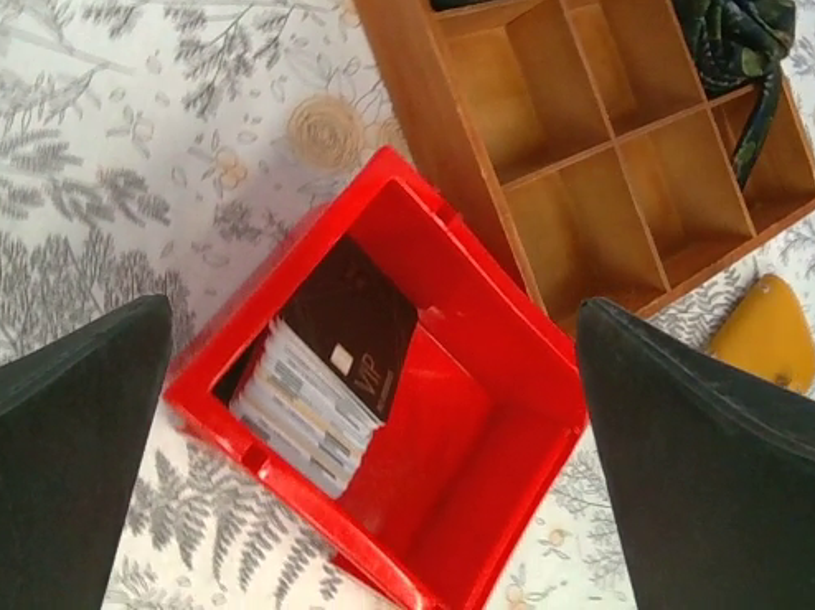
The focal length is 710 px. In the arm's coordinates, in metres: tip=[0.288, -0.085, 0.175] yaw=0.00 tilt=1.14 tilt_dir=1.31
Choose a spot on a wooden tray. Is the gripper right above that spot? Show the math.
Wooden tray: pixel (568, 132)
Going straight down, the gripper lands at: (244, 330)
Offset right in the image ≈ 0.195 m
Offset up in the image ≈ 0.114 m
Image right, in the arm's axes = (cos(yaw), sin(yaw)) = (cos(0.00), sin(0.00)) = (1.000, 0.000)
Image up, in the arm's axes = (-sin(yaw), cos(yaw)) = (0.000, 1.000)
Move = offset right × image right + offset up × image up = 0.195 × (1.000, 0.000) + 0.114 × (0.000, 1.000) = (0.195, 0.114) m
Goal = tip + move = (0.288, -0.085) + (0.195, 0.114) = (0.483, 0.029) m
Distance to move = √(0.195² + 0.114²) = 0.226 m
Lined up (within 0.02 m)? 0.226 ≥ 0.02, so no
